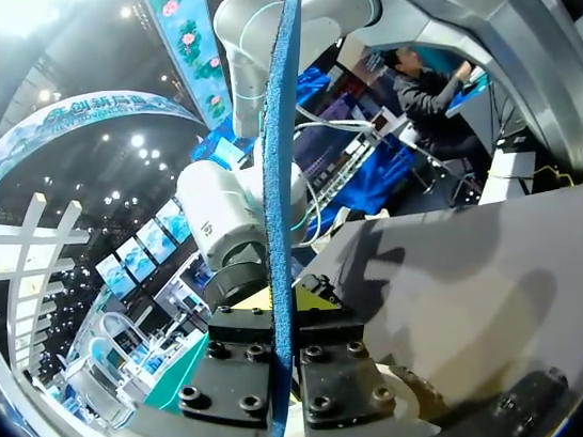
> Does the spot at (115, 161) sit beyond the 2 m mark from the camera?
yes
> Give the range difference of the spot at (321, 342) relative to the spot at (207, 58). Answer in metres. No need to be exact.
-3.7 m
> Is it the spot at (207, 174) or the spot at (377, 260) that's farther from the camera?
the spot at (377, 260)
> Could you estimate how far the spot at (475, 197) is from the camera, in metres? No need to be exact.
1.3 m
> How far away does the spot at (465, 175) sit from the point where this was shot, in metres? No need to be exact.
1.3 m
